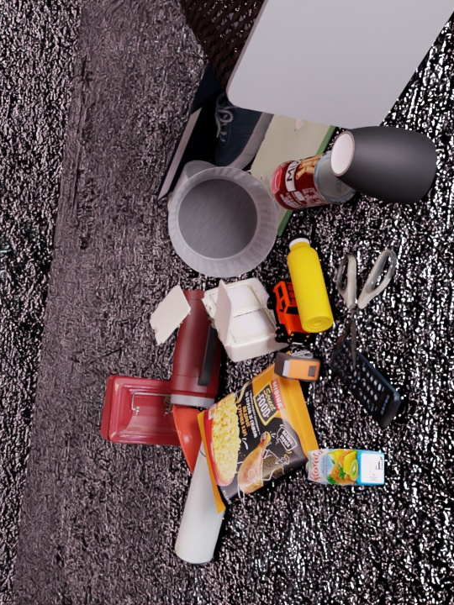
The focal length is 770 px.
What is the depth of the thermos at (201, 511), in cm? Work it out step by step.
Edge pixels: (204, 450), (177, 556)
True size across the line of sight ≈ 17.8 cm
Size in the image = sqrt((204 - 177)^2 + (556 - 450)^2) = 109 px
Distance from the camera = focal length * true size / size in the image = 770 * 17.8 / 109 = 125.7 cm
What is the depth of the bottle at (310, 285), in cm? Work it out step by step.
Edge pixels: (297, 237), (319, 333)
True size across the line of sight ≈ 13.4 cm
Size in the image = sqrt((319 - 297)^2 + (333 - 237)^2) = 98 px
Distance from the camera = focal length * true size / size in the image = 770 * 13.4 / 98 = 105.3 cm
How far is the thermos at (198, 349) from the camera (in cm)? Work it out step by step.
Edge pixels: (203, 291), (188, 405)
True size across the line of sight ≈ 20.2 cm
Size in the image = sqrt((203 - 188)^2 + (405 - 291)^2) = 115 px
Distance from the camera = focal length * true size / size in the image = 770 * 20.2 / 115 = 135.3 cm
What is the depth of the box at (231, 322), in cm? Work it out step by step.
Edge pixels: (151, 327), (274, 314)
True size across the line of sight ≈ 18.1 cm
Size in the image = sqrt((274 - 151)^2 + (327 - 314)^2) = 124 px
Distance from the camera = focal length * true size / size in the image = 770 * 18.1 / 124 = 112.4 cm
